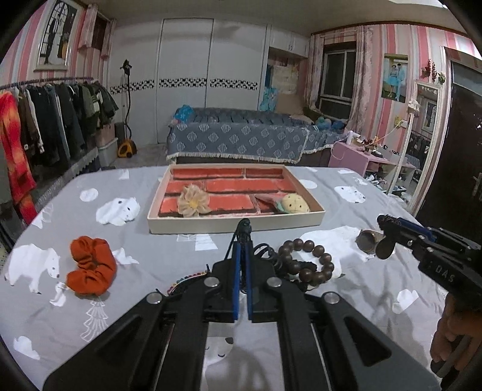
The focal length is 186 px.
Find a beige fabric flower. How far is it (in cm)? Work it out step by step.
Pixel: (193, 200)
Opposite edges: (177, 201), (209, 198)
Apparent size = √((209 - 177)² + (201 - 198)²) = 32 px
Actual size ≈ 6.5 cm
Distance from the camera = focal length × actual size / apparent size = 186 × 6.5 / 32 = 37.8 cm
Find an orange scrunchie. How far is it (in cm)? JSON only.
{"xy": [90, 265], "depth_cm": 18.5}
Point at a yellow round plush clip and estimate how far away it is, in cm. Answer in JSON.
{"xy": [293, 204], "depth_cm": 34.4}
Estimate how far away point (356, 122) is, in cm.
205.5
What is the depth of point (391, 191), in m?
1.783
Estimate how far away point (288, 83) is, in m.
3.246
